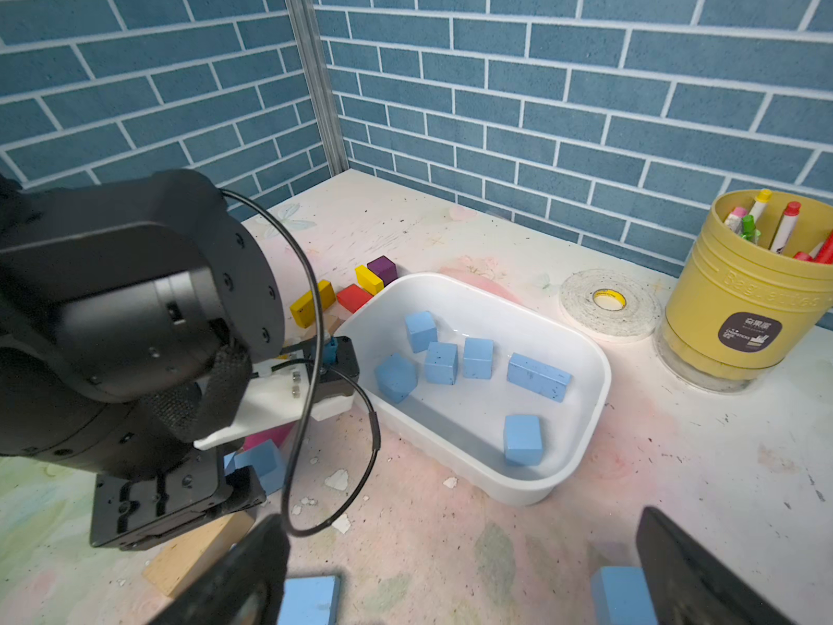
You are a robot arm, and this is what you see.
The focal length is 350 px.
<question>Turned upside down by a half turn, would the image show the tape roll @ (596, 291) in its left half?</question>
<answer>Yes</answer>
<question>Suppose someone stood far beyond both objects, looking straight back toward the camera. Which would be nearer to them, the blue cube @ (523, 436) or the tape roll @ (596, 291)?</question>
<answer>The tape roll</answer>
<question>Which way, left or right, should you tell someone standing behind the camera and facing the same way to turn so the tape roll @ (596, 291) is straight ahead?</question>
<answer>Right</answer>
